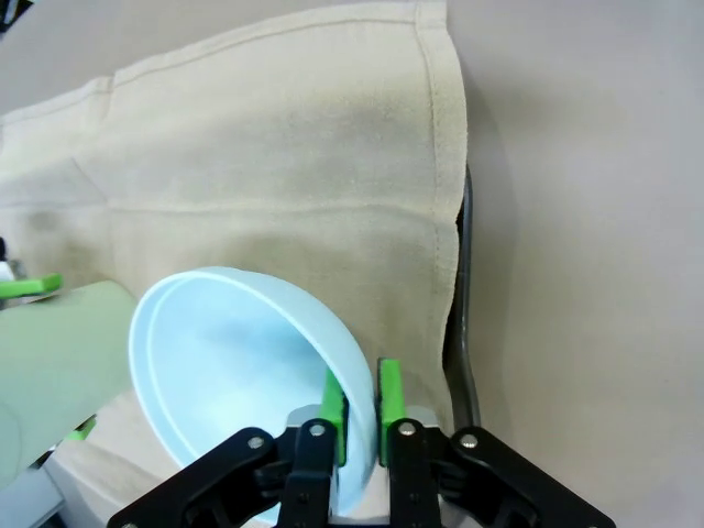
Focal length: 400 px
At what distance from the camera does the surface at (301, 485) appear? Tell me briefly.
About 7.8 cm.
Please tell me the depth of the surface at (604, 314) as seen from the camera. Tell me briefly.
It's about 14.1 cm away.
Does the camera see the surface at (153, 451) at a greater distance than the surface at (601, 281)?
Yes.
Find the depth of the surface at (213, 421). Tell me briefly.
Depth: 17.5 cm.
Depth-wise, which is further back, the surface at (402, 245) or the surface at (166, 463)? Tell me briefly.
The surface at (166, 463) is more distant.
